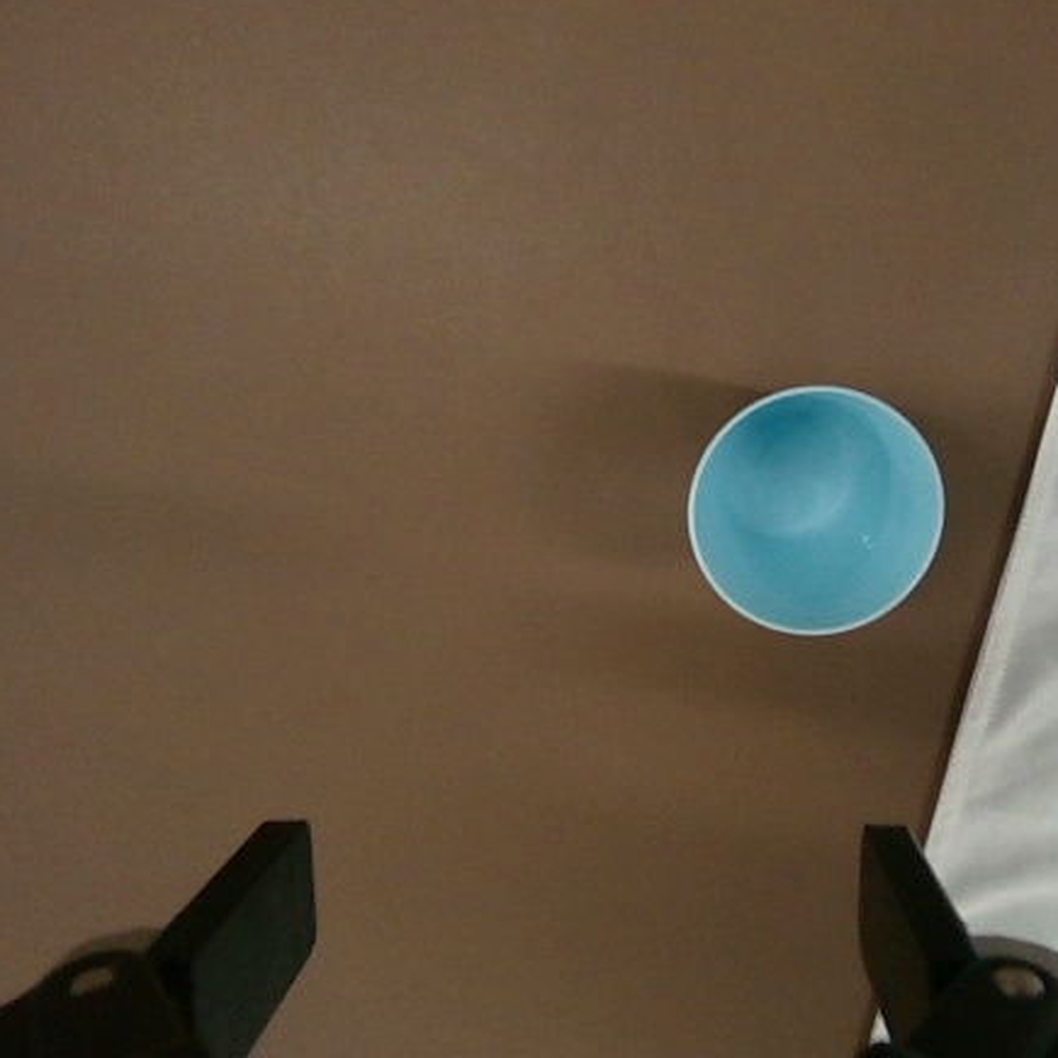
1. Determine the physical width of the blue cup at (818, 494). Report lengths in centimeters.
8.5 centimeters
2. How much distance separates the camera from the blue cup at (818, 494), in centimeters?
36.5 centimeters
